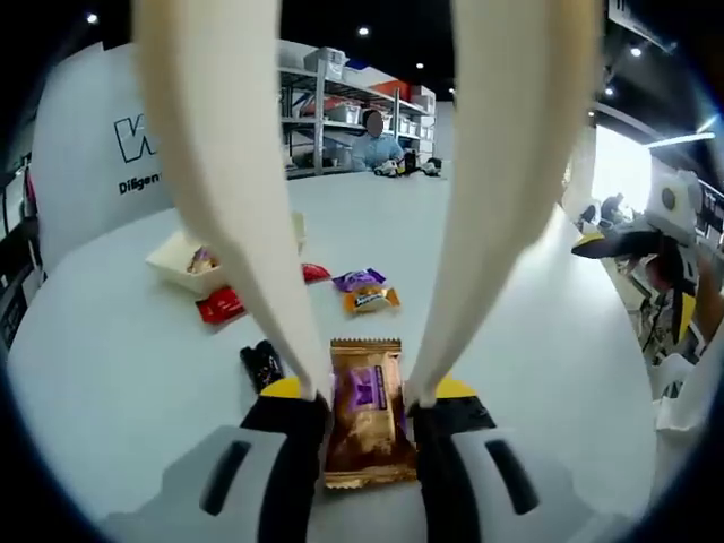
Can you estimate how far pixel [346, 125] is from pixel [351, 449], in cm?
285 cm
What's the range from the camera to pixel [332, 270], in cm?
24 cm
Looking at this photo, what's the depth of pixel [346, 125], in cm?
233 cm
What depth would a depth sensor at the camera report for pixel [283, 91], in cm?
208 cm
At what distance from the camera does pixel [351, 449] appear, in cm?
8 cm
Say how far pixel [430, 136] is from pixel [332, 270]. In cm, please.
466 cm
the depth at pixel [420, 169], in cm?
138 cm
